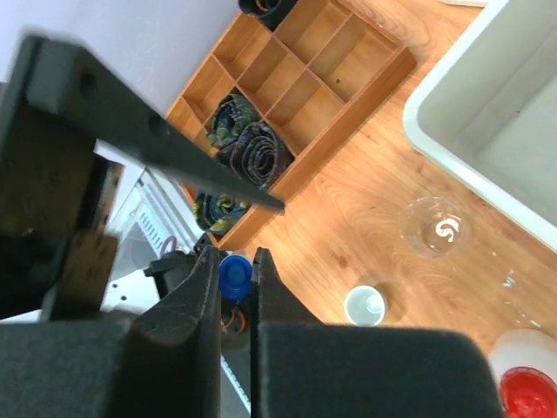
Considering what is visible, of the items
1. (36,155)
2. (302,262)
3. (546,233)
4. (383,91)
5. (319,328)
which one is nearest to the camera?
(319,328)

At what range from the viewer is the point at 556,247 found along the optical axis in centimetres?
24.1

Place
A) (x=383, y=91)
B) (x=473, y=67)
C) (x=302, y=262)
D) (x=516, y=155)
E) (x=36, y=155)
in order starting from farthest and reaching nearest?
(x=302, y=262) > (x=383, y=91) > (x=516, y=155) > (x=473, y=67) > (x=36, y=155)

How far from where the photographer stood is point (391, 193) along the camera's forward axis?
17.69 inches

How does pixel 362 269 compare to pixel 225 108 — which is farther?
pixel 225 108

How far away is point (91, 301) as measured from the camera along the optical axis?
0.17m

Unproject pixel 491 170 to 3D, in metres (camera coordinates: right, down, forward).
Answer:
(0.216, -0.040, 0.392)

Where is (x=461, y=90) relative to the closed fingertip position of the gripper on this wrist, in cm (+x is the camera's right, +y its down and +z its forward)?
(16.7, -11.8, 17.0)

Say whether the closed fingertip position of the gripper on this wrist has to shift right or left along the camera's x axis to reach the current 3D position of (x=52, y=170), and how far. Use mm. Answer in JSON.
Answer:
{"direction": "left", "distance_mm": 62}

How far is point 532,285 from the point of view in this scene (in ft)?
1.20

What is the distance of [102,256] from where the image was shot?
0.17 m

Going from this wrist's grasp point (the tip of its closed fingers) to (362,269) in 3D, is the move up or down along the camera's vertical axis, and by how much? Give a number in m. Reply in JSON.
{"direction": "down", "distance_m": 0.054}

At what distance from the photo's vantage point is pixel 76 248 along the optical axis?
0.492 feet

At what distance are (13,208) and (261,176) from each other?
1.334 feet

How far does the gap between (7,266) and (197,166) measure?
0.08m

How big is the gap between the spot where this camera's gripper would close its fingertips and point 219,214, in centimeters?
38.6

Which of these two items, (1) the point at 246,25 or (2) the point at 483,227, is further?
(1) the point at 246,25

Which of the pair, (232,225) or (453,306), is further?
(232,225)

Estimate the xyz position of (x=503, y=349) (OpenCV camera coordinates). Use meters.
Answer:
(0.173, 0.109, 0.298)

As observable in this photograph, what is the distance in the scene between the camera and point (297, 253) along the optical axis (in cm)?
50.9

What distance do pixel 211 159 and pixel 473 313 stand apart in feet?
1.14

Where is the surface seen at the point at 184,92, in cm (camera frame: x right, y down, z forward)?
(-15.5, -19.1, 60.6)

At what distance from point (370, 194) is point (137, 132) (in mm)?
369

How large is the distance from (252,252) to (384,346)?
520 millimetres

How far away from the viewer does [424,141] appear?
292mm

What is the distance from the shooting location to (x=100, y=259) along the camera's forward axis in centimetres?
17.2

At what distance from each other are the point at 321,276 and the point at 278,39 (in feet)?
1.07
